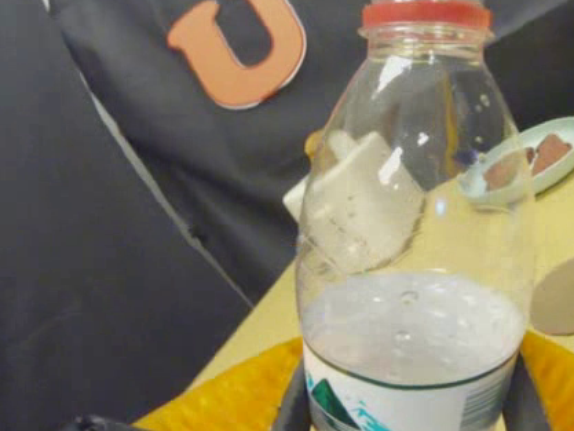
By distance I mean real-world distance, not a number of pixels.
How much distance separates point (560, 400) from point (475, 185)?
66mm

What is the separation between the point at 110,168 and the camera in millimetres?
1002

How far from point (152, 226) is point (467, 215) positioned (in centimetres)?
99.1

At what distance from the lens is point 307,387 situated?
12.0 centimetres

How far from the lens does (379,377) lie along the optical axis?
3.73 inches

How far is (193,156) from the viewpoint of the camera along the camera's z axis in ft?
3.319

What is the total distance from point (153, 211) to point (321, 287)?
0.982 m

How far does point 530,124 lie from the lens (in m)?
0.696

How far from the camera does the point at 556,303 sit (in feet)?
1.017

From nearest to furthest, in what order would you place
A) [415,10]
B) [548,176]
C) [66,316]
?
[415,10]
[548,176]
[66,316]

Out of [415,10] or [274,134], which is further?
[274,134]

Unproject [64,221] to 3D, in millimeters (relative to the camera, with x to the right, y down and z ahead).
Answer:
(-495, 28, 907)

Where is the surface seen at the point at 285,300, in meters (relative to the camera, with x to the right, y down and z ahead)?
(-0.007, 0.151, 0.692)

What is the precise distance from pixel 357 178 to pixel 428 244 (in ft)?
0.071

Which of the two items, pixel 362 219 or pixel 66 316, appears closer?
pixel 362 219

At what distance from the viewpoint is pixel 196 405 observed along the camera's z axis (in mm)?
108

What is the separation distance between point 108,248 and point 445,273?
958mm

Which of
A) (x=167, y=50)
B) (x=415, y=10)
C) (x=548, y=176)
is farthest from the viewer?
(x=167, y=50)

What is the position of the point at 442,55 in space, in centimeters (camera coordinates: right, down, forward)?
(3.3, -4.0, 8.8)

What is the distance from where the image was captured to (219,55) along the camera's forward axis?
2.979 ft

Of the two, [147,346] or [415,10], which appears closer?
[415,10]

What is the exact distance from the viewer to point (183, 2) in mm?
913

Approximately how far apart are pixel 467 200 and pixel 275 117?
84.3cm
